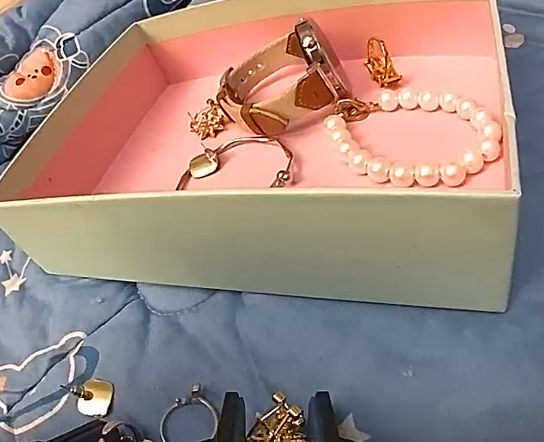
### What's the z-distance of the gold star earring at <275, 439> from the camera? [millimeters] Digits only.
122

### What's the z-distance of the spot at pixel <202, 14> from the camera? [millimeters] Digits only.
249

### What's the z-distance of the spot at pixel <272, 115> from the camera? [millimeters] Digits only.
203

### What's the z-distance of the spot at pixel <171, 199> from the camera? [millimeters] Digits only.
134

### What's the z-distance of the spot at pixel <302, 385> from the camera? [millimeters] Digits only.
135

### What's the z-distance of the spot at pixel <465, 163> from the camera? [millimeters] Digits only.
166

